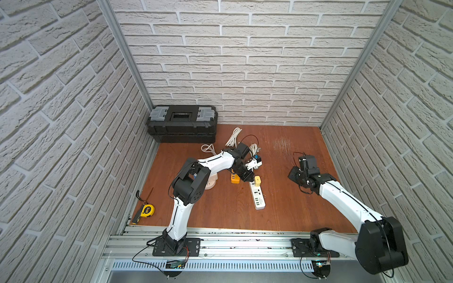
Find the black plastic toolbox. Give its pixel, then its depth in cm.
(165, 123), 100.5 cm
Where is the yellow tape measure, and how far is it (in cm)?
(146, 210), 83.5 cm
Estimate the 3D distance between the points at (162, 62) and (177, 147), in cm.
50.2
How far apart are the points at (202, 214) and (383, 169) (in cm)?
86.3
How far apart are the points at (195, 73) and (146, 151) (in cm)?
57.6
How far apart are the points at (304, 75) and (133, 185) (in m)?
1.155
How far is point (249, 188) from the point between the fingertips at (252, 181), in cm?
4.2
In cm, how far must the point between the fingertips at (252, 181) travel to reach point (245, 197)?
9.1
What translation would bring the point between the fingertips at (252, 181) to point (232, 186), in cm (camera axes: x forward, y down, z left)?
1.8, 3.3, 10.9
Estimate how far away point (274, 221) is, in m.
0.835
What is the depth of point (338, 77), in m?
0.978
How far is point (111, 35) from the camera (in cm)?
77.1
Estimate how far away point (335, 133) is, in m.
1.127
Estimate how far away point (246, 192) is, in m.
0.930
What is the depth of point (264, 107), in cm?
115.5
